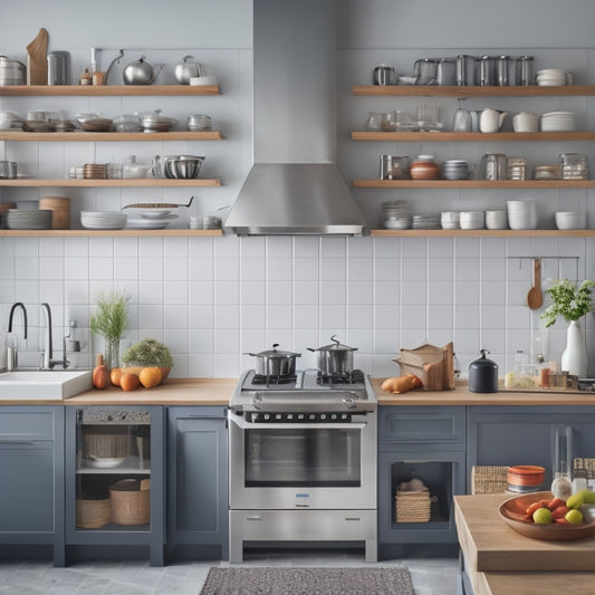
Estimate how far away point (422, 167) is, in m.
5.039
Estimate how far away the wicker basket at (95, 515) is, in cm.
454.3
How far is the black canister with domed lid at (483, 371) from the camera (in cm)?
470.3
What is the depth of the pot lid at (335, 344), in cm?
484.8
